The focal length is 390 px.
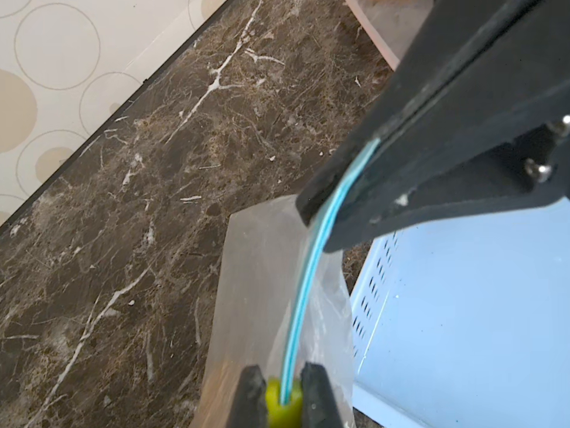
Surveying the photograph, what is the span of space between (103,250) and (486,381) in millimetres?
396

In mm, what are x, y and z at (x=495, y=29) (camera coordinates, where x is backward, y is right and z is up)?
(-84, 47, 39)

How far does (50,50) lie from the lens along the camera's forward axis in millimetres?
479

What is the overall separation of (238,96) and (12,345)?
0.36 metres

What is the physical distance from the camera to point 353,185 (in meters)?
0.10

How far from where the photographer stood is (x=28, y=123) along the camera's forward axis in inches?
19.92

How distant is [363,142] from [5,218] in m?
0.60

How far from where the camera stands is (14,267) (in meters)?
0.48

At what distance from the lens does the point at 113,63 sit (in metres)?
0.55

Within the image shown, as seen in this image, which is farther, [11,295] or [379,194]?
[11,295]

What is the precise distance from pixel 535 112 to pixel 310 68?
0.44 metres

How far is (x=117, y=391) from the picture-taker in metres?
0.39

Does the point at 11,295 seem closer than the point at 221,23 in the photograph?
Yes

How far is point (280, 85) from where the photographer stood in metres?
0.49

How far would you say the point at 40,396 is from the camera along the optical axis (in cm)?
40.9

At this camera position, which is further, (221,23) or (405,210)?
(221,23)

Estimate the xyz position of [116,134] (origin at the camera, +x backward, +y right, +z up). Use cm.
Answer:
(-53.1, -23.2, 10.4)

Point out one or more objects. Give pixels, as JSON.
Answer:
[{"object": "strip", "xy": [302, 294]}]
